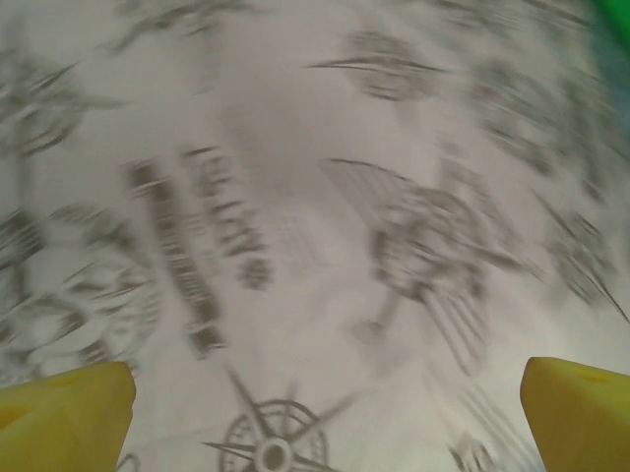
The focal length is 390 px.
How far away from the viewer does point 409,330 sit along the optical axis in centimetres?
29.4

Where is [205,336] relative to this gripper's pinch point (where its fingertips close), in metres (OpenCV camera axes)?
(-0.078, 0.032, 0.165)

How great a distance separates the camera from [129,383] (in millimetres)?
91

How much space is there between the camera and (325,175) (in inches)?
12.23

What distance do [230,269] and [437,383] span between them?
176 millimetres

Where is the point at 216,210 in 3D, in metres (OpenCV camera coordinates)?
(-0.076, -0.019, 0.281)

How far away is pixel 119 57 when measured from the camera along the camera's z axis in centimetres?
29.2

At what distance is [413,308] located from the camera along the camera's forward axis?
300mm

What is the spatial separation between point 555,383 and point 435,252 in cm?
24.3

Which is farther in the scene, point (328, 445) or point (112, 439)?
point (328, 445)

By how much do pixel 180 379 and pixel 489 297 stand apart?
0.806ft

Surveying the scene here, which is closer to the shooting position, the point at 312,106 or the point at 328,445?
the point at 328,445

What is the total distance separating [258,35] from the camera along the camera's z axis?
0.328 m

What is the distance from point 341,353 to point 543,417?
0.658ft

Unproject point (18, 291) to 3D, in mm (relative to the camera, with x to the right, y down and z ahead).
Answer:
(-187, 34, 237)

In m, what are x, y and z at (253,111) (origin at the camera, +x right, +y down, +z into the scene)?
(-0.053, -0.100, 0.309)

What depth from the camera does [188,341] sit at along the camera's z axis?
25.5cm

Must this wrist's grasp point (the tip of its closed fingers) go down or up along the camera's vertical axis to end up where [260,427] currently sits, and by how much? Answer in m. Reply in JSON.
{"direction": "down", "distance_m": 0.090}

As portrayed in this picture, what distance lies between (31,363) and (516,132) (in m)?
0.432

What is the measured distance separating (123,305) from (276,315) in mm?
100

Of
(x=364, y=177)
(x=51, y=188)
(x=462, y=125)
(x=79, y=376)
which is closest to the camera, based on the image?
(x=79, y=376)

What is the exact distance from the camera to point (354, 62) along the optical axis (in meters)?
0.347

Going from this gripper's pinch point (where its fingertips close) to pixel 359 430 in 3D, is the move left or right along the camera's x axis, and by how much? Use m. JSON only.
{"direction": "right", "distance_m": 0.027}

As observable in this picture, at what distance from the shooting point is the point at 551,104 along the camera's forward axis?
1.304ft

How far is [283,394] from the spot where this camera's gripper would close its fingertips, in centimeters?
18.5

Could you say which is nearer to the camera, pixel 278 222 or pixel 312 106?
pixel 278 222

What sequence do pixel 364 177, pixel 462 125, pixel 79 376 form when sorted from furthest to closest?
pixel 462 125 → pixel 364 177 → pixel 79 376
